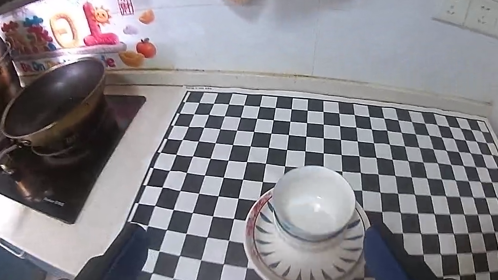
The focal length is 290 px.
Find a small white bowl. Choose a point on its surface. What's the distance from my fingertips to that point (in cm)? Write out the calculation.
Where the fingertips would meet: at (253, 217), depth: about 13.1 cm
Small white bowl: at (311, 201), depth: about 39.7 cm
Forward = object depth - fingertip depth = 39.7 - 13.1 = 26.6 cm
Right of the fingertips: about 8.1 cm
Down from the fingertips: about 4.8 cm
Straight-line distance = sqrt(forward^2 + right^2 + down^2) = sqrt(26.6^2 + 8.1^2 + 4.8^2) = 28.2 cm
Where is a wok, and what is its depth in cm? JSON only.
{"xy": [45, 117], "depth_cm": 60.5}
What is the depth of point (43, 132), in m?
0.489
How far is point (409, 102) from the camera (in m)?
0.693
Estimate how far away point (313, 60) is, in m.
0.685
